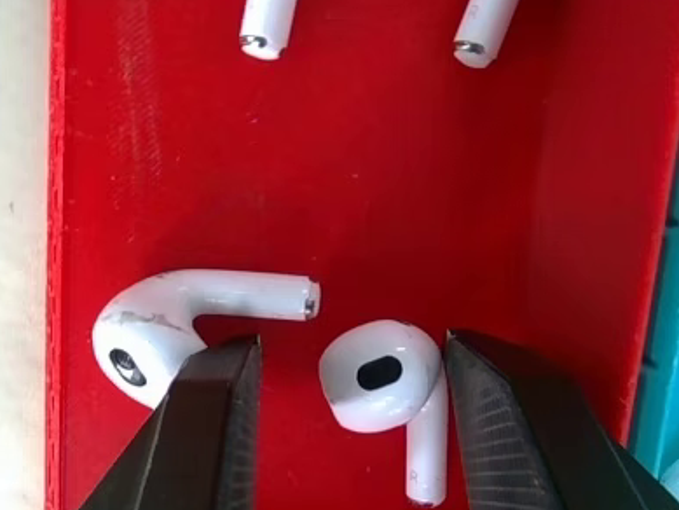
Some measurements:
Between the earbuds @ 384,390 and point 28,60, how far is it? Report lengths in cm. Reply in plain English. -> As the crow flies, point 28,60 to the earbuds @ 384,390 is 7.3cm.
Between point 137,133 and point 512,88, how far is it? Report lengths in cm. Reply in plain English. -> As the crow flies, point 512,88 to point 137,133 is 5.8cm.
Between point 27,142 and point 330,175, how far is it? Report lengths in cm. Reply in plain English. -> As the crow flies, point 330,175 to point 27,142 is 4.7cm.
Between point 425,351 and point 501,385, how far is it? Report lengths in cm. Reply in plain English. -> As the crow flies, point 501,385 to point 425,351 is 2.6cm.
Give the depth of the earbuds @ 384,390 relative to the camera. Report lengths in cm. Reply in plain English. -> In this image, the depth of the earbuds @ 384,390 is roughly 9.9cm.
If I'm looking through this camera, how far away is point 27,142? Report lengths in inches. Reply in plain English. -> The range from the camera to point 27,142 is 4.2in.
